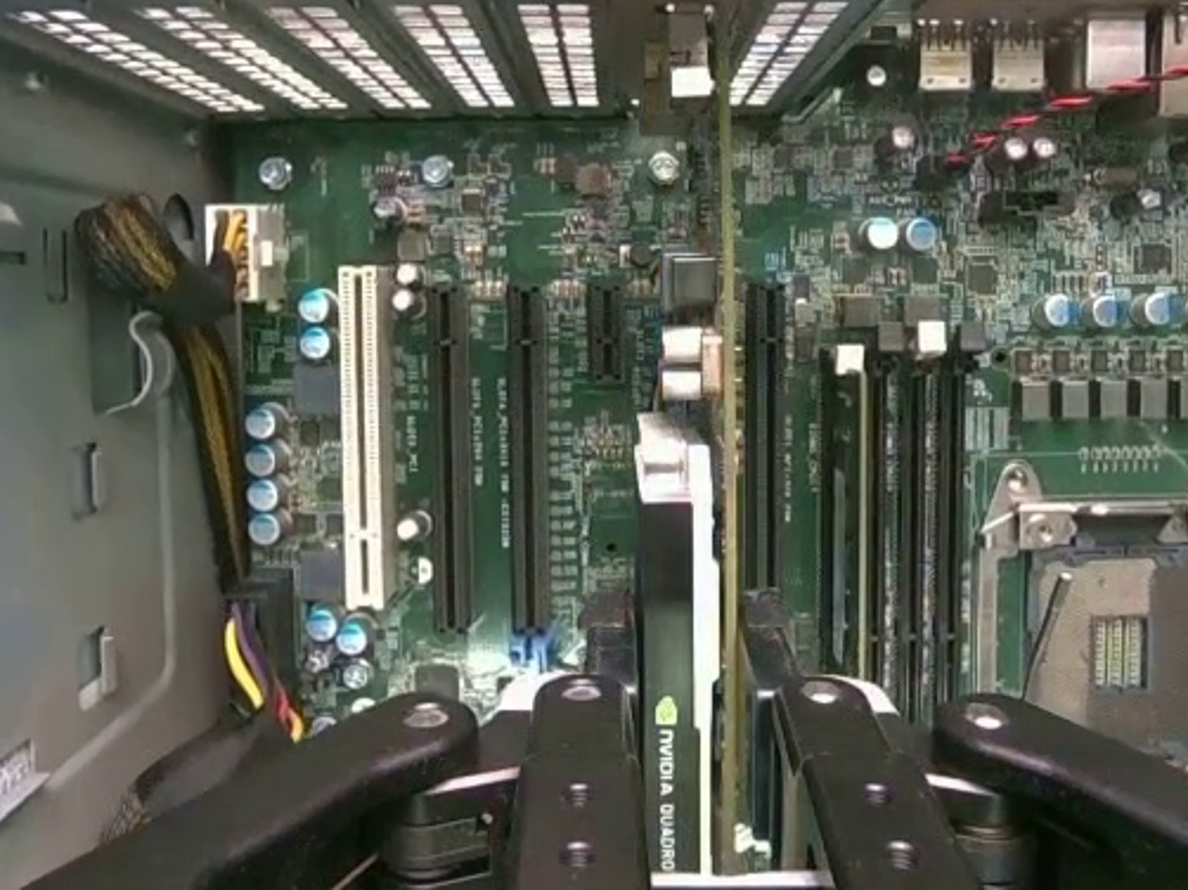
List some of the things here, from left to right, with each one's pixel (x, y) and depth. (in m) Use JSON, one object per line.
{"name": "black cable bundle", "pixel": [124, 242], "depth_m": 0.172}
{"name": "white PCI slot", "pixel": [363, 344], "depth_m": 0.230}
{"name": "black PCIe slot", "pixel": [446, 306], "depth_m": 0.236}
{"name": "black PCIe slot", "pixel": [526, 308], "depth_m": 0.235}
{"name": "black RAM slot", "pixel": [604, 304], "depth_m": 0.235}
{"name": "black PCIe slot", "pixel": [765, 304], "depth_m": 0.235}
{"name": "black RAM slot", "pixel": [843, 394], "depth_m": 0.230}
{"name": "black PCIe slot", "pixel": [907, 557], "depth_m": 0.243}
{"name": "black RAM slot", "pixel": [952, 547], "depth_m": 0.243}

